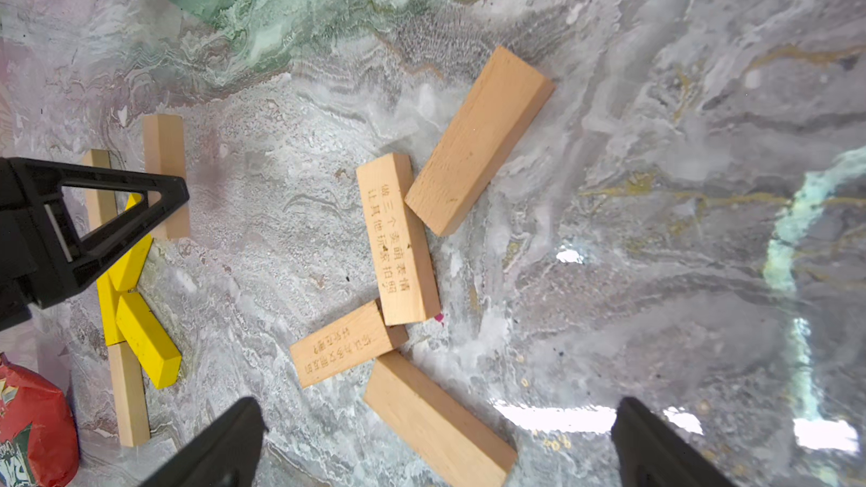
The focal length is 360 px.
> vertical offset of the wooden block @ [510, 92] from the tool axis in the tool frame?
Go 0.064 m up.
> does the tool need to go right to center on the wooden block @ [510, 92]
Yes
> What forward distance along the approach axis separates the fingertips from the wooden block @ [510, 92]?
0.083 m or so.
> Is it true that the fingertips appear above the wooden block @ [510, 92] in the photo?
No.
